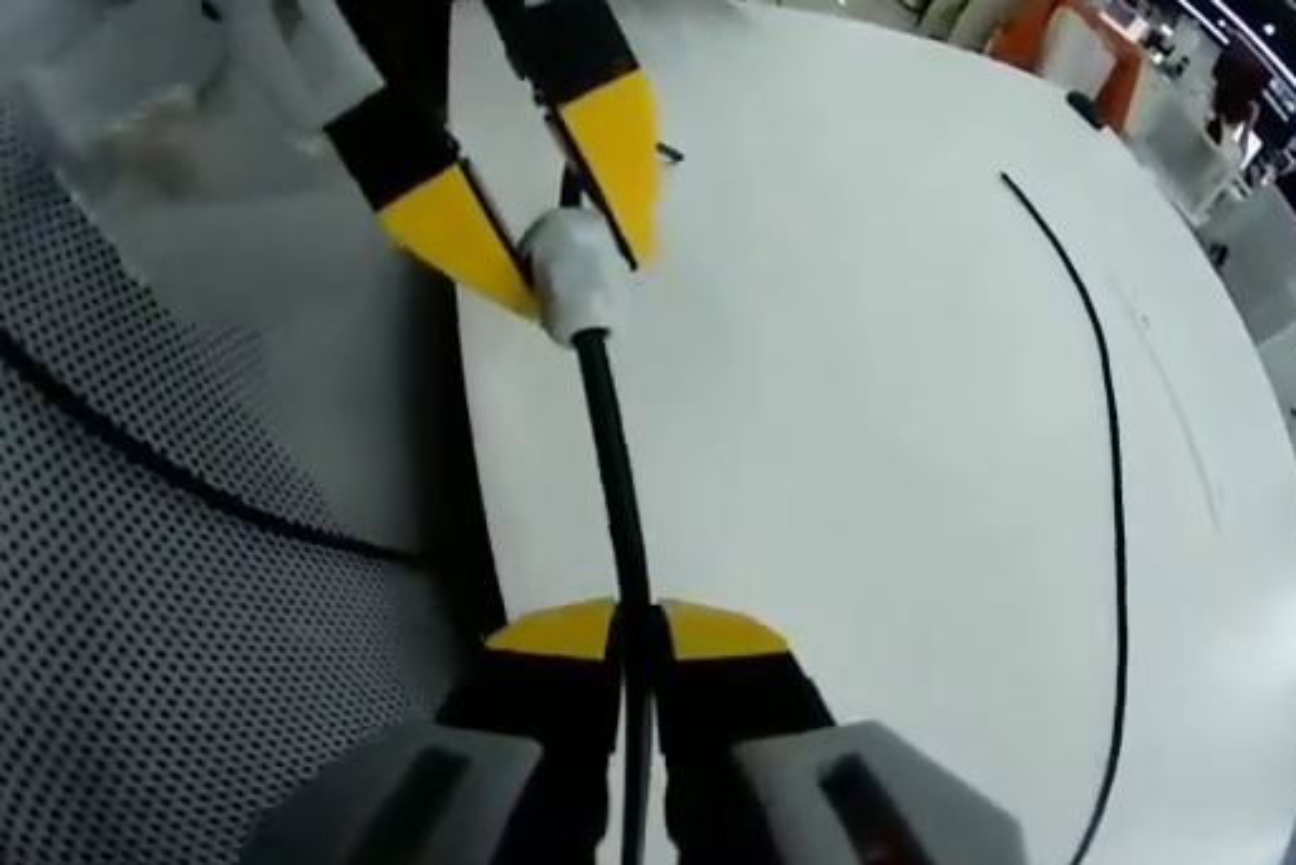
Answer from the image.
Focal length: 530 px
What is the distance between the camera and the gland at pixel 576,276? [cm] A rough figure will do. 11 cm
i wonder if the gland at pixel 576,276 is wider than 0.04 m No
